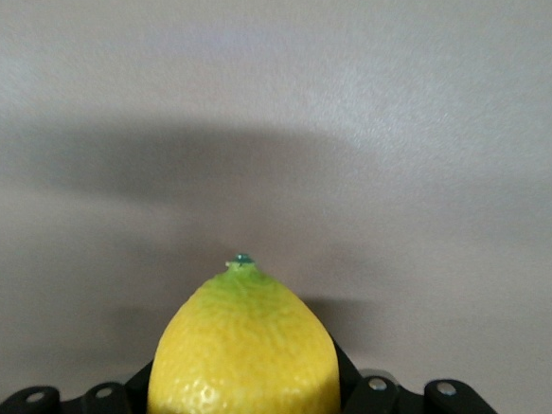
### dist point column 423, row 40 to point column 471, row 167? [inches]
~2.2 in

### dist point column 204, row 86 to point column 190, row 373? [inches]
~4.4 in

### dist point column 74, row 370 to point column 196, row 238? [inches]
~3.8 in

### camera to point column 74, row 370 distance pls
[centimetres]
Approximately 18.4 cm.

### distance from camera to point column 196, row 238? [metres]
Approximately 0.168 m.

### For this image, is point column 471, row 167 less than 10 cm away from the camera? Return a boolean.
False

